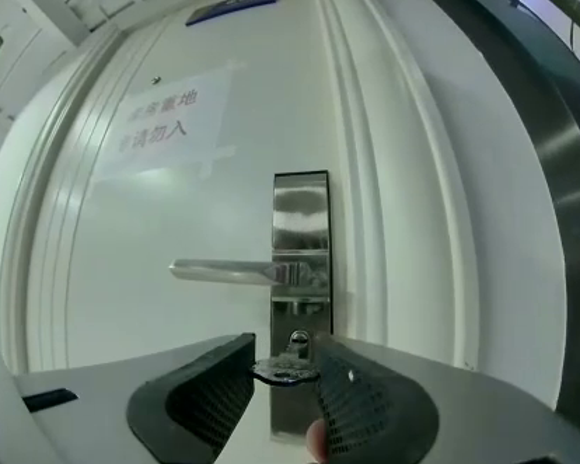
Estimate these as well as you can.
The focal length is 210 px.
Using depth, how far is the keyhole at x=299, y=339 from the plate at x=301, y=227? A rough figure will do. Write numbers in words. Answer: Five inches
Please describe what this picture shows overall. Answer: A gripper with two dark, textured fingertips holds a key up to the lock of a closed white door. The door has a shiny lever handle on a tall backplate, and a paper notice with Chinese characters is taped to it. A fingertip shows at the bottom of the picture.
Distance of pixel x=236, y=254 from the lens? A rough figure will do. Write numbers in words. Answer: Ten inches
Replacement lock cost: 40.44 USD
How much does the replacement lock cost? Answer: 40.44 USD
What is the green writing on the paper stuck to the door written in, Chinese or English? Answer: The writing is Chinese, but it is reddish rather than green.
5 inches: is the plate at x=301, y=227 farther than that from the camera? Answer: Yes
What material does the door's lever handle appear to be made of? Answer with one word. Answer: Metal
